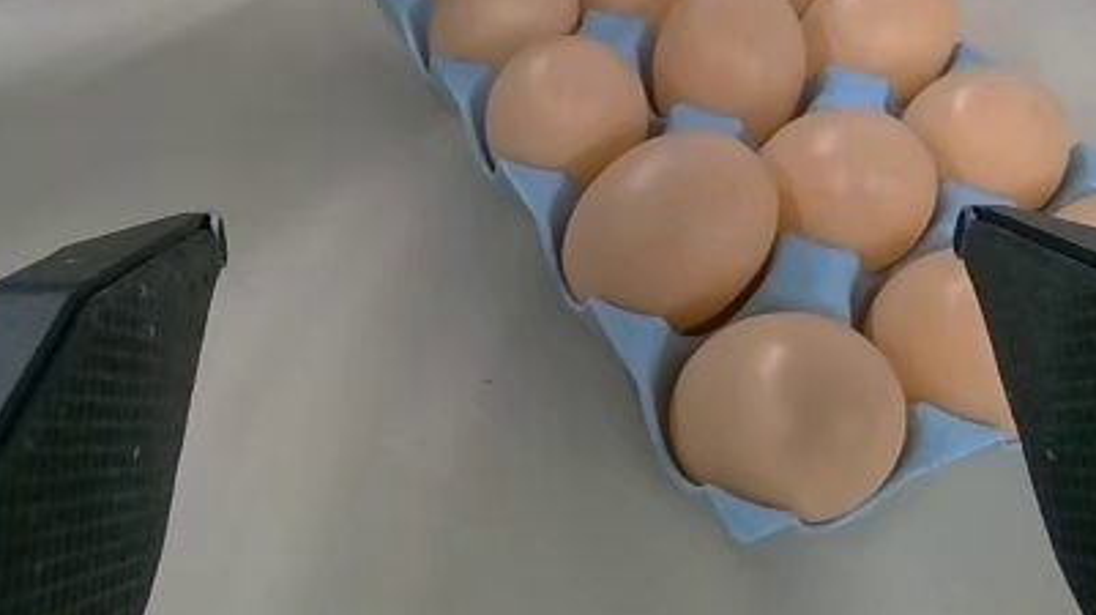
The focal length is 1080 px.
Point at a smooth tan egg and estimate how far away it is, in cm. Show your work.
Location: (731, 50)
Edges: (660, 28), (805, 77)
Span in the image = sqrt((805 - 660)**2 + (77 - 28)**2) = 153 px
Actual span ~ 4.3 cm
Distance from the camera = focal length * actual span / span in the image = 1080 * 4.3 / 153 = 30.4 cm
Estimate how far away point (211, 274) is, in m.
0.101
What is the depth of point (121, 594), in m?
0.077
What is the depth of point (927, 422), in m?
0.213
